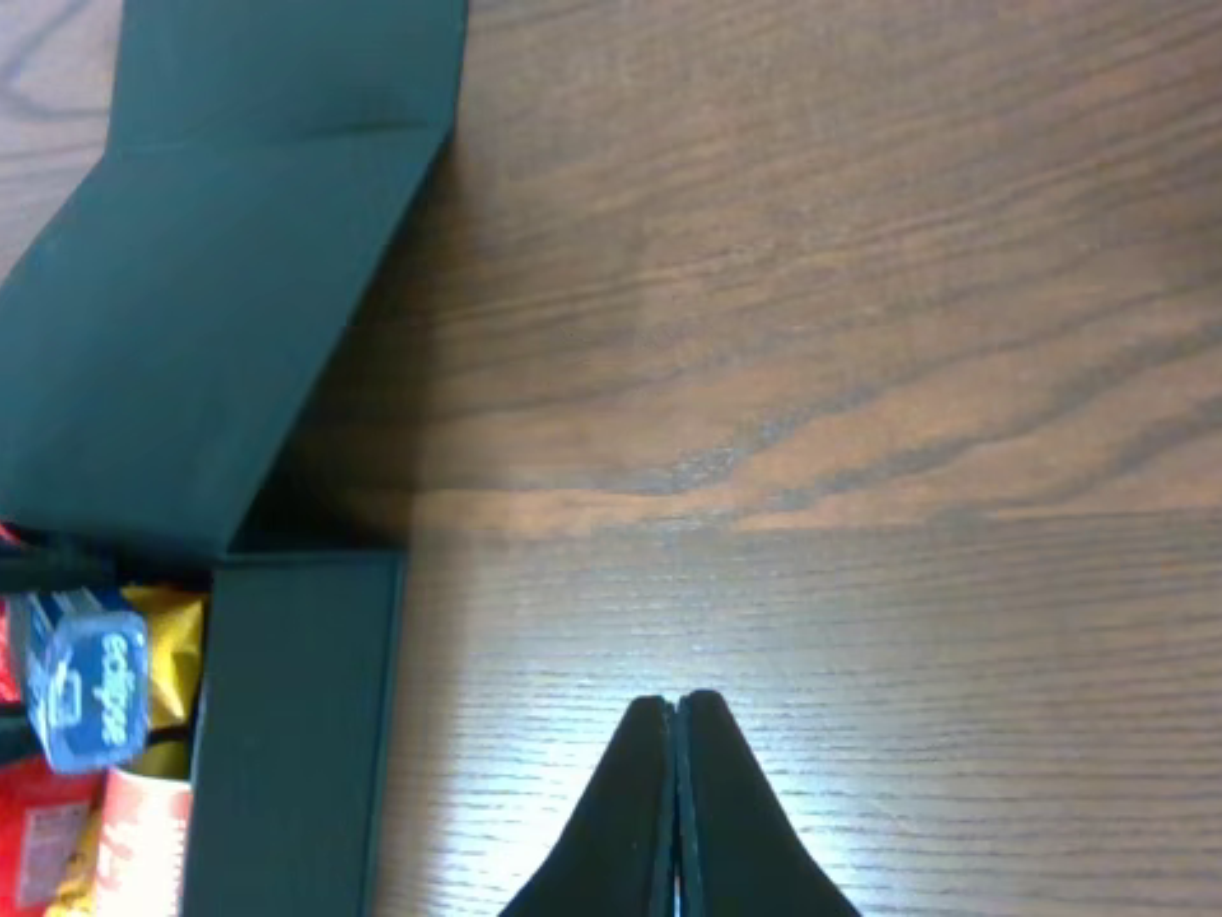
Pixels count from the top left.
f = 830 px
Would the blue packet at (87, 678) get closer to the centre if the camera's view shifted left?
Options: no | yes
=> yes
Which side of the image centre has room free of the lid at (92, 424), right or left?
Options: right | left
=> right
